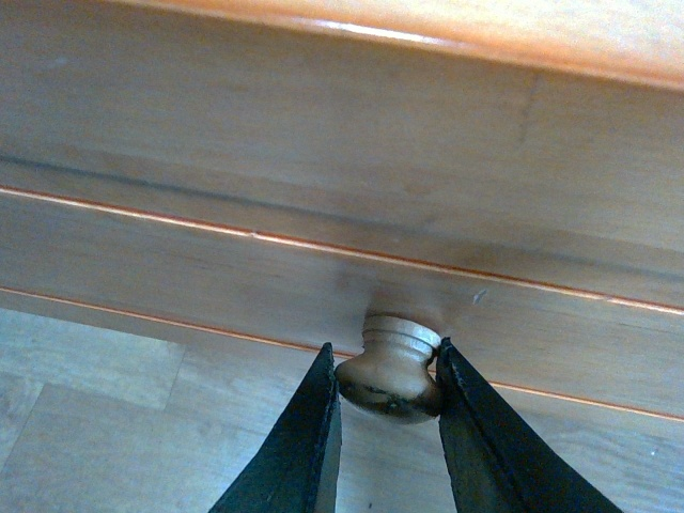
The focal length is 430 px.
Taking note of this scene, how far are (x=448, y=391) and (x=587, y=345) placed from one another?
2.9 cm

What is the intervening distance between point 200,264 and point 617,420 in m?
0.13

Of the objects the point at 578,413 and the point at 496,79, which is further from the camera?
the point at 578,413

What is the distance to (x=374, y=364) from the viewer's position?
3.39 inches

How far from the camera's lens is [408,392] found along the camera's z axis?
0.08 m

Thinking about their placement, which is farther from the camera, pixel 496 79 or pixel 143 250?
pixel 143 250

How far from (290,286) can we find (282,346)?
0.05m

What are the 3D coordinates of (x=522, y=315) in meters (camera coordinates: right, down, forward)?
(0.033, 0.010, 0.078)

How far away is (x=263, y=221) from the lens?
0.214 ft

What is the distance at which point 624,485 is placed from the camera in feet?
1.24

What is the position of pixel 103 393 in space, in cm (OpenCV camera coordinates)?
(-22.5, 12.5, 39.6)

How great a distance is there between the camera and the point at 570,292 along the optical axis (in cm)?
6.8

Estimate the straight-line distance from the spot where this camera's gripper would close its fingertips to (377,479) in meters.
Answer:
0.32

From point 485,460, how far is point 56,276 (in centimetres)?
10.5

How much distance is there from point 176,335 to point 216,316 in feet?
0.11

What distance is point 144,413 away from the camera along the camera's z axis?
39.0 cm

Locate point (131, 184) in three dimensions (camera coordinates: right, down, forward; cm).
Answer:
(-3.2, -1.2, 6.3)

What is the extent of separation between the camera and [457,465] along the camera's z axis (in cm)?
7.8

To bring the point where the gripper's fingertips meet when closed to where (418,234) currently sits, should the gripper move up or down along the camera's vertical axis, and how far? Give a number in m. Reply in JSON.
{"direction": "up", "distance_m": 0.026}

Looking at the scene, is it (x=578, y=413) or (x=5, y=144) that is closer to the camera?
(x=5, y=144)

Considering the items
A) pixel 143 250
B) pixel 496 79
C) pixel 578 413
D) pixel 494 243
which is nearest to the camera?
pixel 496 79

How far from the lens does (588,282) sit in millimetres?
64

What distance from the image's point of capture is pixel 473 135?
43 millimetres

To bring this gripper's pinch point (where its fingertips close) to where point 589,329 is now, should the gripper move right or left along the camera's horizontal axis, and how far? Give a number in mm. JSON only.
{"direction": "right", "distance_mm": 37}

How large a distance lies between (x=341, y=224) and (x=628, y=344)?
61mm

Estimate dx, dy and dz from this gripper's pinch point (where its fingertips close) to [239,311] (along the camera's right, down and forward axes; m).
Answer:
(-0.033, -0.010, 0.003)

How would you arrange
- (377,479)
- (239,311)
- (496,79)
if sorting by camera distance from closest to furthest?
(496,79) → (239,311) → (377,479)
